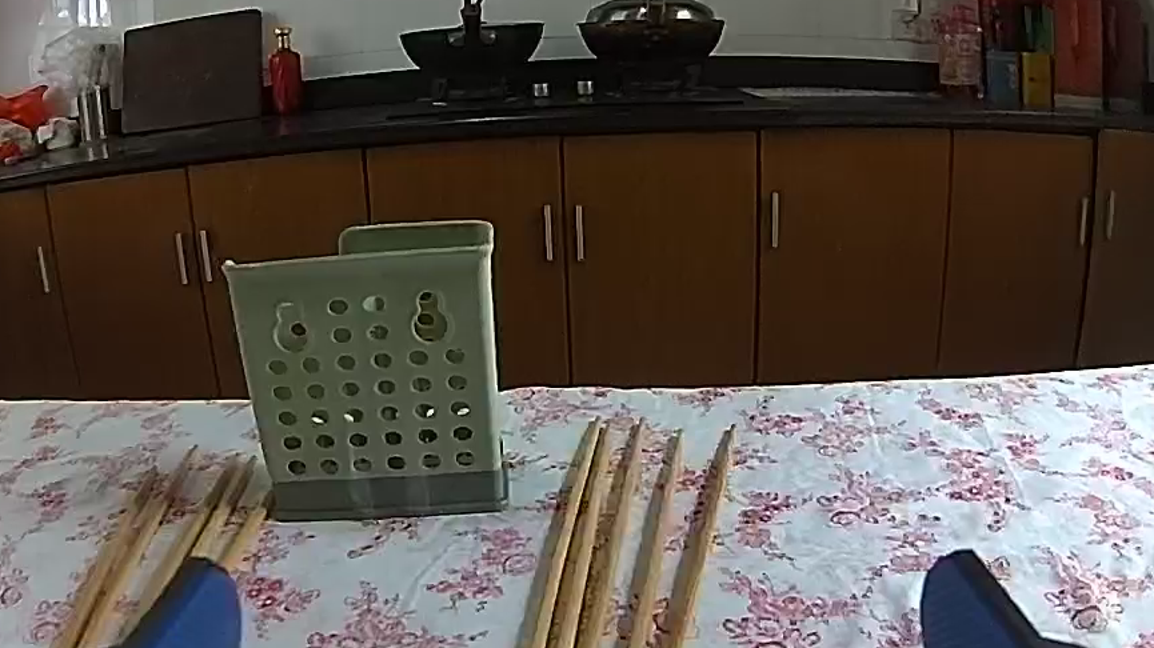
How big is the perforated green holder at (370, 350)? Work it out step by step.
True size ~ 15.3 cm
Opposite edges: (355, 226), (377, 516)
Apparent size = sqrt((377 - 355)**2 + (516 - 226)**2) = 291 px
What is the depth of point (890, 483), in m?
0.43
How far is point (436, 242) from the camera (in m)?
0.42
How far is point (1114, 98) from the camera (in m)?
1.65
